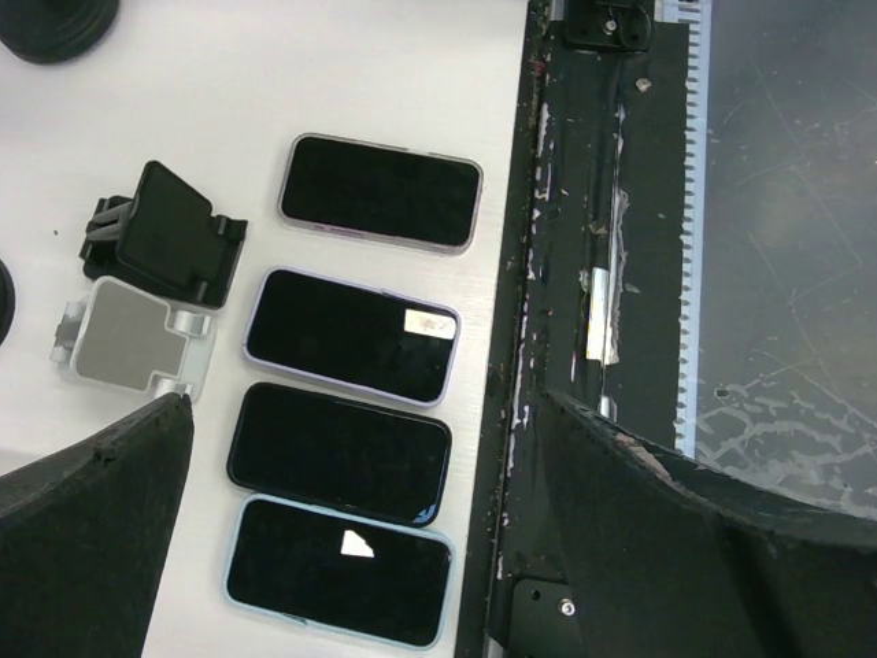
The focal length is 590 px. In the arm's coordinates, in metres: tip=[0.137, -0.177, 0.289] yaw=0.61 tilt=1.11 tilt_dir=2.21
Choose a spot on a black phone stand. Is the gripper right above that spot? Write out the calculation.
Black phone stand: pixel (156, 246)
Spot straight below the gripper: (395, 443)
Error right in the image ≈ -0.150 m
Error up in the image ≈ 0.124 m
Image right, in the arm's axes = (cos(yaw), sin(yaw)) = (cos(0.61), sin(0.61)) = (0.820, 0.573)
Image up, in the arm's axes = (-sin(yaw), cos(yaw)) = (-0.573, 0.820)
Move = error right · image right + error up · image up = -0.150 · (0.820, 0.573) + 0.124 · (-0.573, 0.820) = (-0.194, 0.016) m
Target = tip + move = (0.137, -0.177) + (-0.194, 0.016) = (-0.057, -0.161) m
Distance to move = √((-0.194)² + 0.016²) = 0.195 m
Lined up (within 0.02 m)? 0.195 ≥ 0.02, so no
